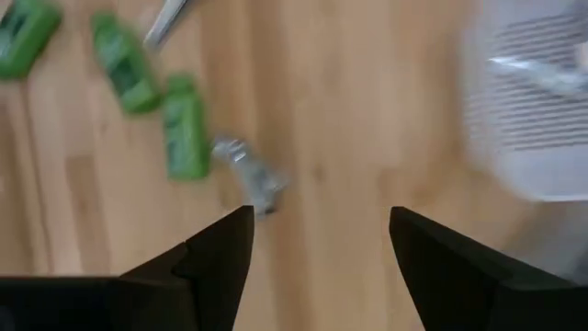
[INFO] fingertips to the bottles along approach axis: 17.2 cm
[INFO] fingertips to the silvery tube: 25.0 cm
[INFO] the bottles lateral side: Left
